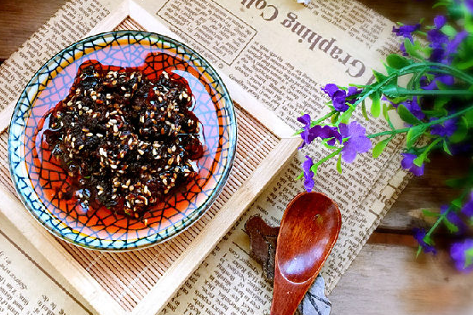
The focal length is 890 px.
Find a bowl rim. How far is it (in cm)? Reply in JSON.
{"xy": [53, 217], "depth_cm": 49.3}
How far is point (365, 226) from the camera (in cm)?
53.0
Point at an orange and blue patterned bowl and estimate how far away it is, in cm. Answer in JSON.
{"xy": [50, 174], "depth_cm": 50.8}
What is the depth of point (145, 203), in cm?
49.1
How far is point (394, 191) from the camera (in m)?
0.537
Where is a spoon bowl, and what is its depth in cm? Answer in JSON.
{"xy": [302, 252], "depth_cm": 51.3}
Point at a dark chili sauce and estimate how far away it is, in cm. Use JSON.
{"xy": [124, 137], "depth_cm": 49.4}
